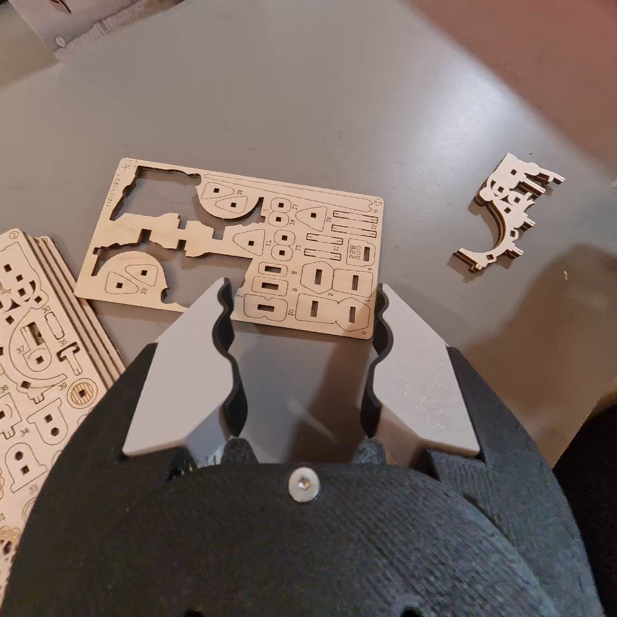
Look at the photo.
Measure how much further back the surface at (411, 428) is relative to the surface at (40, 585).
0.9 inches
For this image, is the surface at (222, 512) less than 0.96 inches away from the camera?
no
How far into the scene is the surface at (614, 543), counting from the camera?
5.8 inches
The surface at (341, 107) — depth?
7.1 inches
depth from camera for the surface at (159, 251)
6.0 inches
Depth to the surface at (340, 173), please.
6.7 inches
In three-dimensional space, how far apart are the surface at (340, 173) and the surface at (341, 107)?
2.1 inches
